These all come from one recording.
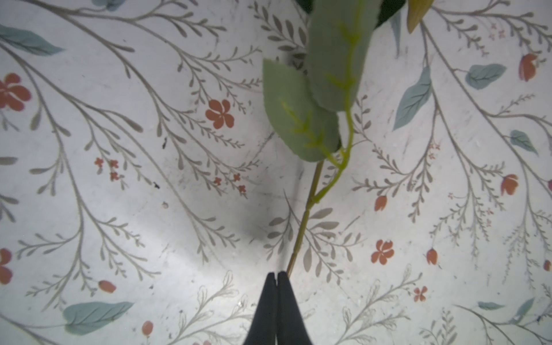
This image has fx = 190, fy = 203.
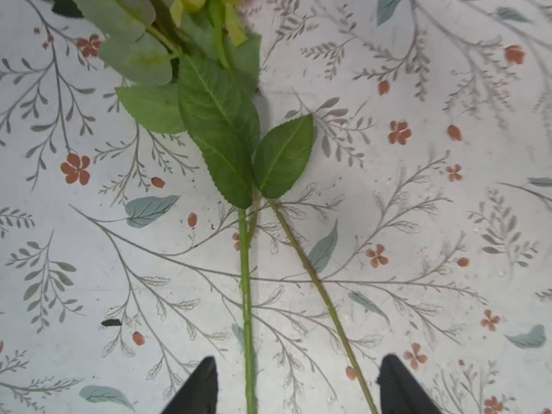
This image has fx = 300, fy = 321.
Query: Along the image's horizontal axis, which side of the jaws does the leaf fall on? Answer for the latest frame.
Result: left
